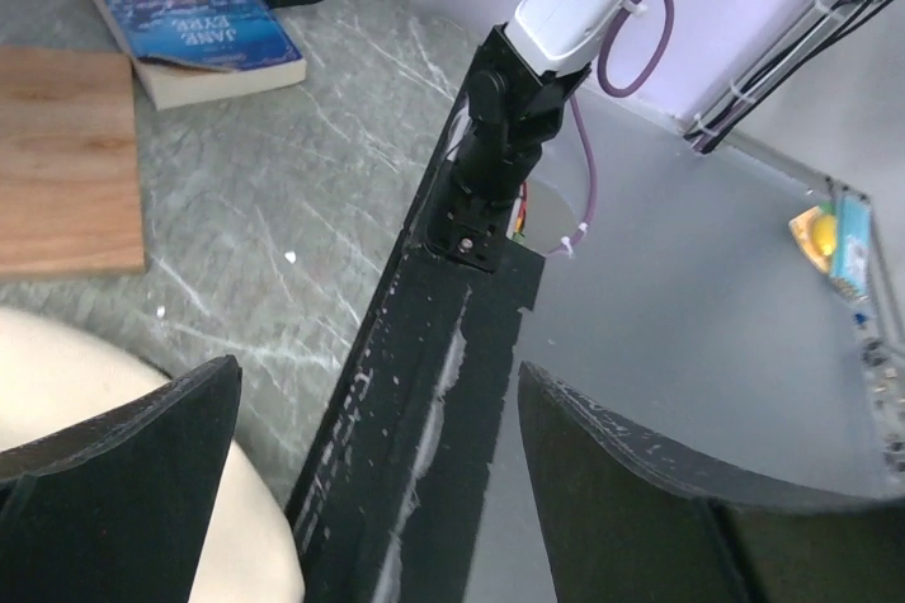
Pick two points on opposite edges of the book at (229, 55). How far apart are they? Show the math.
Real size ≈ 14.9 cm
Opposite edges: (128, 55), (301, 55)
Size in the image = 301 - 128 = 173 px
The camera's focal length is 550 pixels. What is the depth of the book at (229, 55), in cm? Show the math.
Distance from the camera = focal length × real size / size in the image = 550 × 14.9 / 173 = 47.4 cm
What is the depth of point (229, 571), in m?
0.256
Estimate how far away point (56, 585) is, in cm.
7.1
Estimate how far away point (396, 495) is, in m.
0.366
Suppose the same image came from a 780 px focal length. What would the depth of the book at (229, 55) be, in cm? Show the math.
Distance from the camera = focal length × real size / size in the image = 780 × 14.9 / 173 = 67.2 cm
